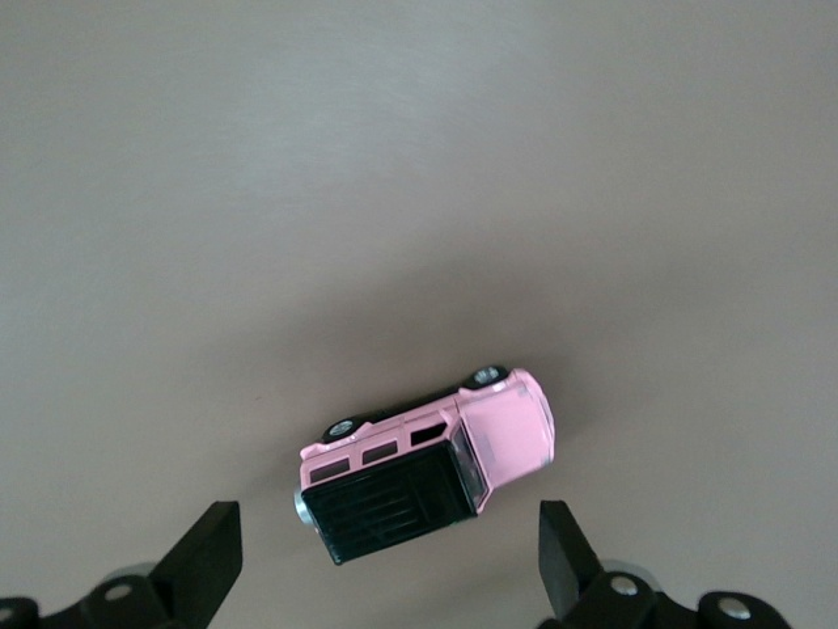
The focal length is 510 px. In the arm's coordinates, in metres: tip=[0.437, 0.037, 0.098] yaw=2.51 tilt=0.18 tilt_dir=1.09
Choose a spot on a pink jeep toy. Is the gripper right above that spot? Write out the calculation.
Pink jeep toy: pixel (406, 471)
Going straight down, the gripper lands at: (397, 383)
Gap right in the picture ≈ 0.004 m
Gap up in the picture ≈ -0.019 m
Picture right, in the arm's axes = (cos(yaw), sin(yaw)) = (cos(2.51), sin(2.51)) = (-0.807, 0.590)
Picture up, in the arm's axes = (-sin(yaw), cos(yaw)) = (-0.590, -0.807)
Move = gap right · picture right + gap up · picture up = 0.004 · (-0.807, 0.590) + (-0.019) · (-0.590, -0.807) = (0.008, 0.018) m
Target = tip + move = (0.437, 0.037) + (0.008, 0.018) = (0.445, 0.055) m
Distance to move = √(0.008² + 0.018²) = 0.01970 m
Lined up (within 0.02 m)? 0.01970 < 0.02, so yes
